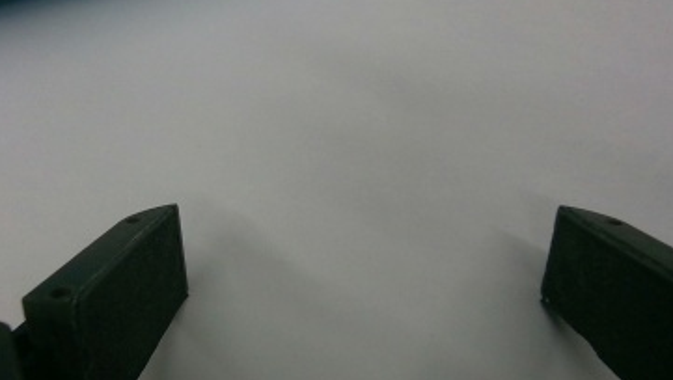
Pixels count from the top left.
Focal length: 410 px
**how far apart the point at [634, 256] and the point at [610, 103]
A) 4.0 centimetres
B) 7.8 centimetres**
B

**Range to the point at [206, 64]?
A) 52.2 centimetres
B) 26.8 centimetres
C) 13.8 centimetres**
C

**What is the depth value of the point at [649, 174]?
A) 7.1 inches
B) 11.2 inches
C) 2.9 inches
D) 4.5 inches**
D

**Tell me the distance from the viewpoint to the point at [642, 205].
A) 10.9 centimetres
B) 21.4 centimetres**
A

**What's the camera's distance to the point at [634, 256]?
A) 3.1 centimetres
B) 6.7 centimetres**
B

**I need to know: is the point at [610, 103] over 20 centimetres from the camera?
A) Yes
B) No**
B

